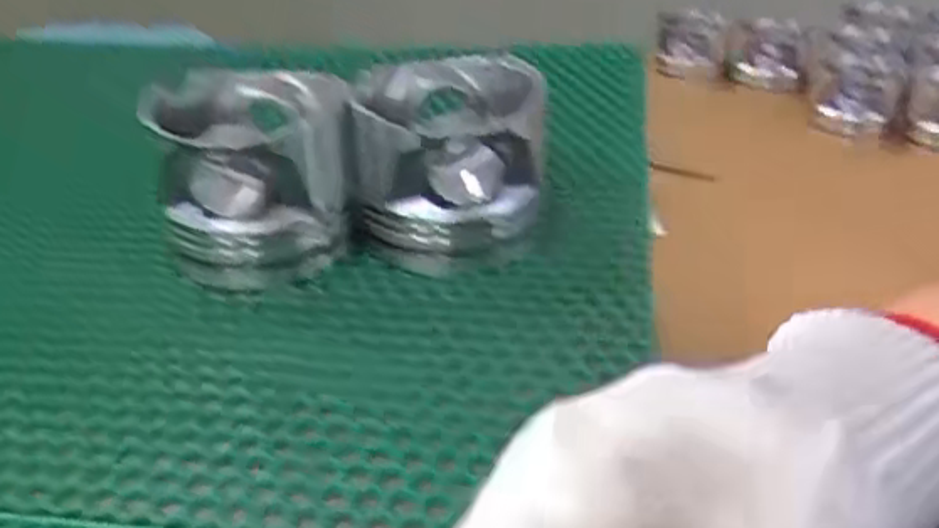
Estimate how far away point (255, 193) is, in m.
0.40
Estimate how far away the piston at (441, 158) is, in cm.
45.6
